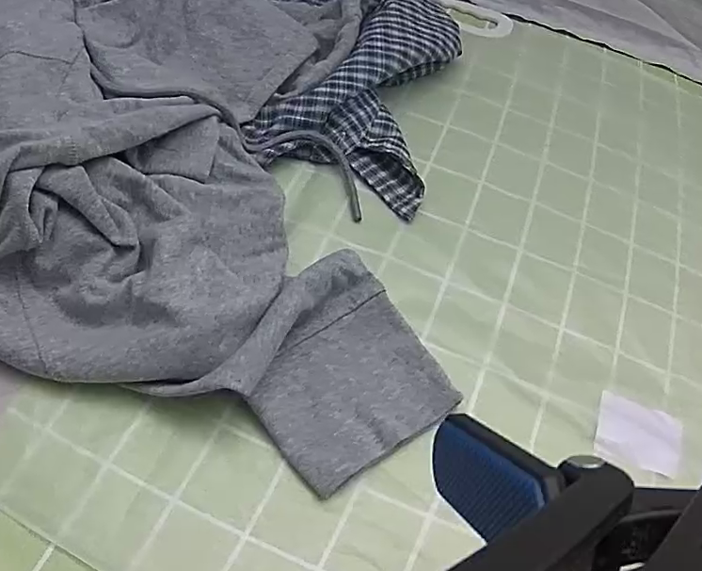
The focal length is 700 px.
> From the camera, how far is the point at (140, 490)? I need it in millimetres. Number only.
312
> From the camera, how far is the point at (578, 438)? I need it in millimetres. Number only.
364
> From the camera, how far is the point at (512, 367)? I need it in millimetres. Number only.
385
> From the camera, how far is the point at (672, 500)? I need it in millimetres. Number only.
93
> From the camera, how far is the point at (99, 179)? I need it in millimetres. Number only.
364
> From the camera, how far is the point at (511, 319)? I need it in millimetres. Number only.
406
